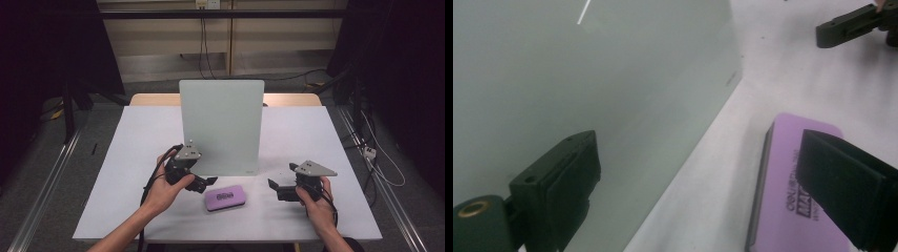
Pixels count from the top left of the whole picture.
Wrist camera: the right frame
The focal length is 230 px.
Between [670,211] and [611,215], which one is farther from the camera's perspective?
[670,211]

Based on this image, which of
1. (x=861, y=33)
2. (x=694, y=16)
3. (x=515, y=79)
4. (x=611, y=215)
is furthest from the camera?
(x=861, y=33)

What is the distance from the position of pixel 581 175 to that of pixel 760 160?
0.153 m

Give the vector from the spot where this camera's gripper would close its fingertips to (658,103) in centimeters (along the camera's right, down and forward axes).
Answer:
(-2.1, -2.2, 3.5)

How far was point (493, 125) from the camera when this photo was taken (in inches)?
3.28

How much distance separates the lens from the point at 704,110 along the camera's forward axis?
19.5 centimetres

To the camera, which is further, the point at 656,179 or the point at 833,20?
the point at 833,20

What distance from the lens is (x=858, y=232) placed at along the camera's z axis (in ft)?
0.213

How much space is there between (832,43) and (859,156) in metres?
0.171

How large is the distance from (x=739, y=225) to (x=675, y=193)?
0.051 metres

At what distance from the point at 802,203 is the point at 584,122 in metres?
0.137

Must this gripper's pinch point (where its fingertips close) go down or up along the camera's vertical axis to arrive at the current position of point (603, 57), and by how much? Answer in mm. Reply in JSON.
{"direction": "up", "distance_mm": 41}

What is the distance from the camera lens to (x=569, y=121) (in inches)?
3.85

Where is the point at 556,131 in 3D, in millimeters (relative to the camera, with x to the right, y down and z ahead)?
(-47, 2, 89)

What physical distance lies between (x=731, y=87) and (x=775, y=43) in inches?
4.03

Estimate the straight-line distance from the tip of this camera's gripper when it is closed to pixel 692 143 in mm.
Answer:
79

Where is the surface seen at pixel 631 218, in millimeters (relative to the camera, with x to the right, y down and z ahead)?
(-29, 62, 153)

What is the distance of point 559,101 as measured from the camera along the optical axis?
0.100m

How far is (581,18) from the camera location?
0.328 ft

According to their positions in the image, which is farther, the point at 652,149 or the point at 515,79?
the point at 652,149

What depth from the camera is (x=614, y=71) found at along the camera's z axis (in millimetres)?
119

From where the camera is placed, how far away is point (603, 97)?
0.382 ft

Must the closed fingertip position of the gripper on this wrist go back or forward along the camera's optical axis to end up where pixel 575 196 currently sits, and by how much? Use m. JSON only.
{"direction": "back", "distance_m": 0.043}

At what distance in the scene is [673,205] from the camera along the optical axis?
16.9 cm

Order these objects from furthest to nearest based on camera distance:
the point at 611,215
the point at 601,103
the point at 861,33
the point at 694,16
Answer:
the point at 861,33, the point at 694,16, the point at 611,215, the point at 601,103

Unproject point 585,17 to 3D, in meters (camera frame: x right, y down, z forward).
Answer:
(-0.040, -0.049, 0.101)

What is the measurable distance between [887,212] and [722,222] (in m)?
0.115
